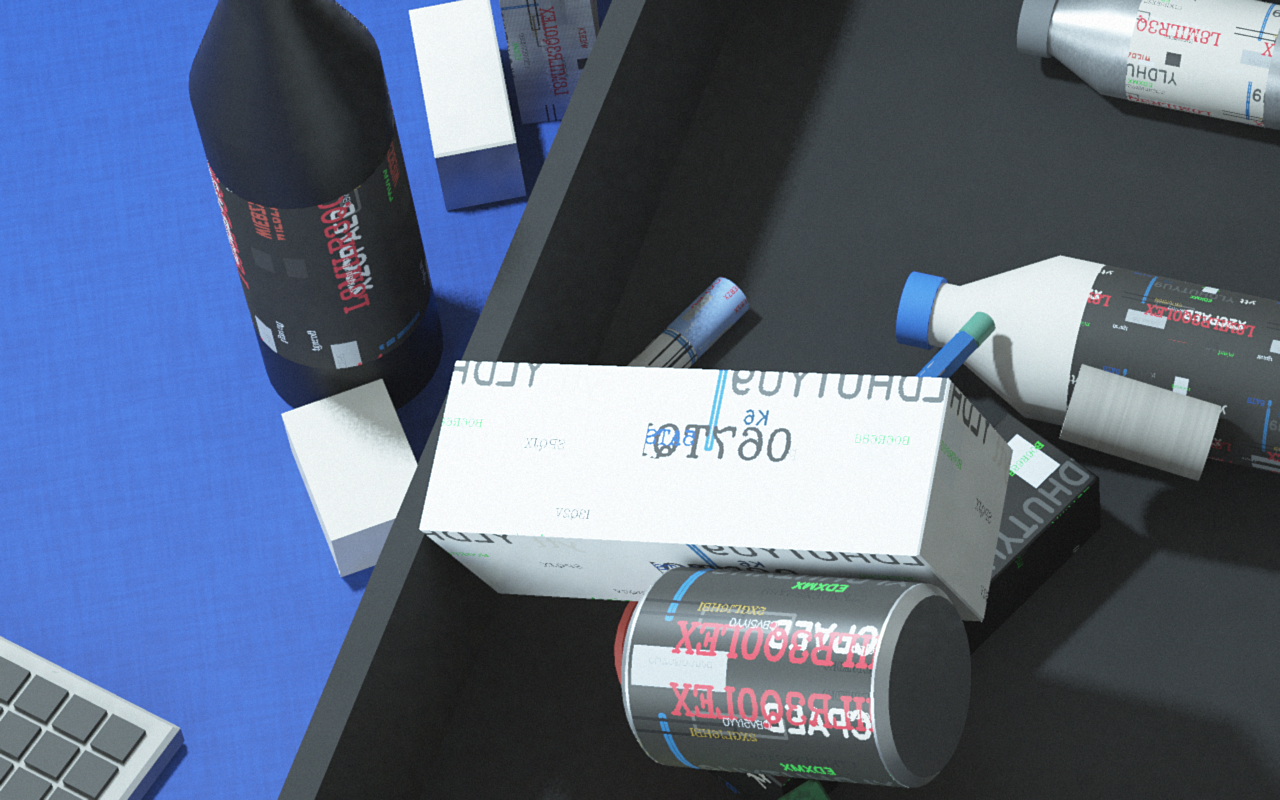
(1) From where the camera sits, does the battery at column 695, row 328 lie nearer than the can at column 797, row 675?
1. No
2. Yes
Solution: 1
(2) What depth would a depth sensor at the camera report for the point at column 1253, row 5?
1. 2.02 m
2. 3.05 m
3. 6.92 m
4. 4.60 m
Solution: 1
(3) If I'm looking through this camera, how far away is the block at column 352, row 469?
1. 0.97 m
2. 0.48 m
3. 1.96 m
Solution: 3
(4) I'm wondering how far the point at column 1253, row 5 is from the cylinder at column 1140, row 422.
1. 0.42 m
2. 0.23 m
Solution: 2
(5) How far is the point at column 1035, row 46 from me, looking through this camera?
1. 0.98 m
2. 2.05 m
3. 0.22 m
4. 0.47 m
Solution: 2
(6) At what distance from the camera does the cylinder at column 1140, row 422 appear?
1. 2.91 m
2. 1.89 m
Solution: 2
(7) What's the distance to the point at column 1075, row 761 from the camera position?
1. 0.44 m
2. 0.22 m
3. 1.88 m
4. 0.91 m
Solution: 3
